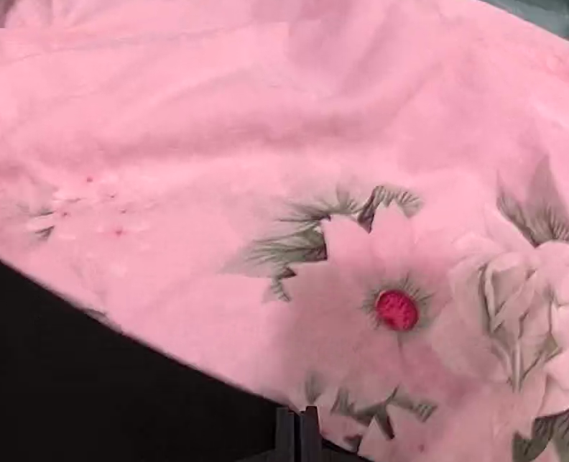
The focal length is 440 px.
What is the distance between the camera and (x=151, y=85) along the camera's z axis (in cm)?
17.8

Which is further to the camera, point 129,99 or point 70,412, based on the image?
point 129,99

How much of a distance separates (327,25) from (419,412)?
6.55 inches

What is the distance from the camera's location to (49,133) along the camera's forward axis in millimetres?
166

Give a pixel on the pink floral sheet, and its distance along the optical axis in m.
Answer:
(234, 144), 0.172 m

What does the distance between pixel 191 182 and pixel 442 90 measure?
4.29 inches

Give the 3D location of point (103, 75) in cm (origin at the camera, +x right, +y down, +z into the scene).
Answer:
(-8.2, -7.4, 18.3)

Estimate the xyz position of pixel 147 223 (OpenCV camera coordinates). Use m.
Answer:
(-0.049, -0.004, 0.155)

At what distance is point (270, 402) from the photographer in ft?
0.41

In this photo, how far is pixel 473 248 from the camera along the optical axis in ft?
0.54

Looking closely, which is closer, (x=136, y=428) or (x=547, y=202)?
(x=136, y=428)

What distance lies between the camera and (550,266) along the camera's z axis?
163mm

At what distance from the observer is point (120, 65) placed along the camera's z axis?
7.36 inches

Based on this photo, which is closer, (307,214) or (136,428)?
(136,428)

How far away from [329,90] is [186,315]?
4.13 inches

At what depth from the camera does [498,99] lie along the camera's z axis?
175 millimetres

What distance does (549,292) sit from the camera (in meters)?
0.16

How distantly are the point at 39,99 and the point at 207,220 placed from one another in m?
0.11
